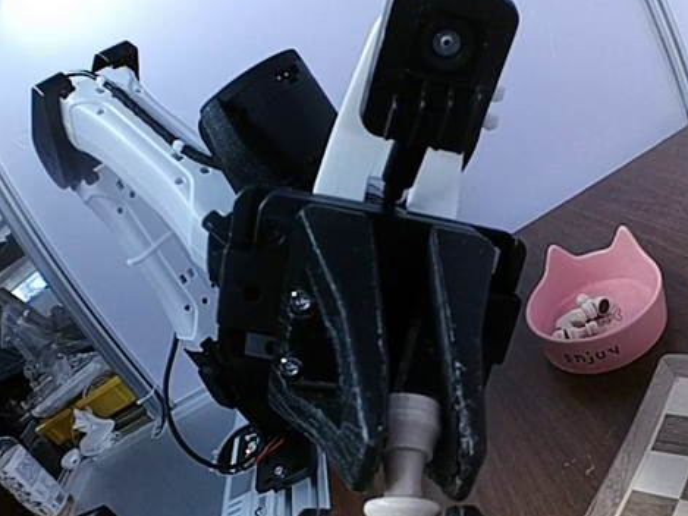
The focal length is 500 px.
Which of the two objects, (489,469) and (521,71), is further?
(521,71)

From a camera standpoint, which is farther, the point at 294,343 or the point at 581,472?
the point at 581,472

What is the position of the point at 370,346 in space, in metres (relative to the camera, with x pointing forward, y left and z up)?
(0.101, -0.005, -0.018)

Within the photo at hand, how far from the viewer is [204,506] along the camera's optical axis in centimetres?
48.8

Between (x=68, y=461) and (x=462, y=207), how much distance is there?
82.1cm

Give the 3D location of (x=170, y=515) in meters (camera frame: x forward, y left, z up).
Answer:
(0.504, 0.206, -0.296)

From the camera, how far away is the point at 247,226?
16.0cm

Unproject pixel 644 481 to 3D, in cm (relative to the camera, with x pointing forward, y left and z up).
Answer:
(23.2, -17.3, -13.1)

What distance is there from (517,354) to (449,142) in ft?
1.161

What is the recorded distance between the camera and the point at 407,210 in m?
0.167

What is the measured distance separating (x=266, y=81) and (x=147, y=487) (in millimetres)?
582

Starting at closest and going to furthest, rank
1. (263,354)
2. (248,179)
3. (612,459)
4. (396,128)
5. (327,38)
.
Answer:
(396,128), (263,354), (248,179), (612,459), (327,38)

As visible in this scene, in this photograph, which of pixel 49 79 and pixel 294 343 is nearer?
pixel 294 343

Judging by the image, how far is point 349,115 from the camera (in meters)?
0.159

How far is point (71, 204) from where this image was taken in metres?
0.646

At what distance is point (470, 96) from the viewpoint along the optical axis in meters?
0.132

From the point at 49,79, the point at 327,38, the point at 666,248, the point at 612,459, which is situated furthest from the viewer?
the point at 327,38

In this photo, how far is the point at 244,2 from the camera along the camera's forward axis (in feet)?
1.917

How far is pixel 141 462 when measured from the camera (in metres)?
0.658

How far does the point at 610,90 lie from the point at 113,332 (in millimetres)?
855

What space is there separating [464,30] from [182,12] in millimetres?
583

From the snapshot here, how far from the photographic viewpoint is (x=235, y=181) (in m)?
0.247

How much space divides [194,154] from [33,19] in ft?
1.650
